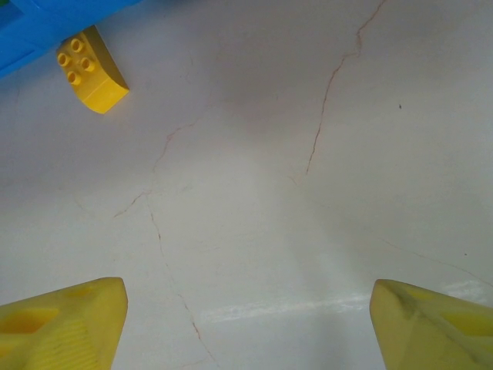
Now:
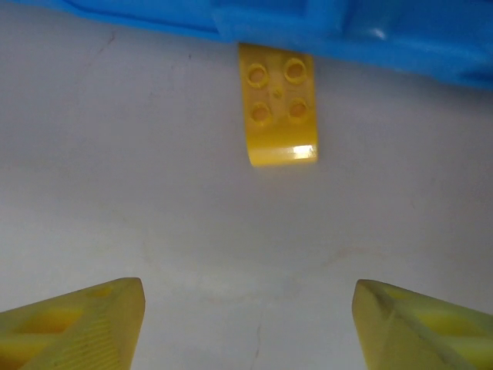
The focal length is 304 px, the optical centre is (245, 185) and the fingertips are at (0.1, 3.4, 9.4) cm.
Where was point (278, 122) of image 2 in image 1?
[85, 77]
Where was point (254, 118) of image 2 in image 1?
[72, 81]
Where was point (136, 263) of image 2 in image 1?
[76, 212]
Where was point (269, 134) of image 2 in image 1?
[84, 86]
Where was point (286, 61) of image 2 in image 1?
[70, 43]
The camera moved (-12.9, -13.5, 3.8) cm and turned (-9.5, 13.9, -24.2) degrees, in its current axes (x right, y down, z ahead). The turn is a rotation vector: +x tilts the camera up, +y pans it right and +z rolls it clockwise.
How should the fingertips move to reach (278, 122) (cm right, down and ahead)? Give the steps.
Same point in image 1: (85, 77)
Lens distortion: small
Corrected for the turn = (85, 77) rotated by (9.5, -13.9, 24.2) degrees = (45, -100)
Disparity in x = 45 - 278 = -233 px
Pixels from centre = 45 - 245 = -200 px
Depth = (focal length * move right - pixels from centre * move ahead) / disparity = (304 * (-12.9) - (-200) * 3.8) / (-233) = (-3921.6 - (-760)) / (-233) = -3161.6 / (-233) = 13.6 cm
Right of the camera = (x - centre x) * depth / focal length = (278 - 245) * 13.6 / 304 = 1.5 cm
Down from the camera = (y - centre y) * depth / focal length = (122 - 185) * 13.6 / 304 = -2.8 cm
From the fingertips = (right, down, depth) - fingertips = (1.5, -2.8, 13.6) - (0.1, 3.4, 9.4) = (1.4, -6.2, 4.2) cm
If I closed now, would that point be between the fingertips? no
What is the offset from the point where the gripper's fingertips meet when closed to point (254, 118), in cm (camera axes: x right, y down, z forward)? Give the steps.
Same point in image 1: (72, 81)
Lens distortion: small
Corrected for the turn = (72, 81) rotated by (9.5, -13.9, 24.2) degrees = (25, -106)
Disparity in x = 25 - 254 = -229 px
Pixels from centre = 25 - 245 = -220 px
Depth = (focal length * move right - pixels from centre * move ahead) / disparity = (304 * (-12.9) - (-220) * 3.8) / (-229) = (-3921.6 - (-836)) / (-229) = -3085.6 / (-229) = 13.5 cm
Right of the camera = (x - centre x) * depth / focal length = (254 - 245) * 13.5 / 304 = 0.4 cm
Down from the camera = (y - centre y) * depth / focal length = (118 - 185) * 13.5 / 304 = -3.0 cm
From the fingertips = (right, down, depth) - fingertips = (0.4, -3.0, 13.5) - (0.1, 3.4, 9.4) = (0.3, -6.4, 4.1) cm
If I closed now, would that point be between the fingertips? no
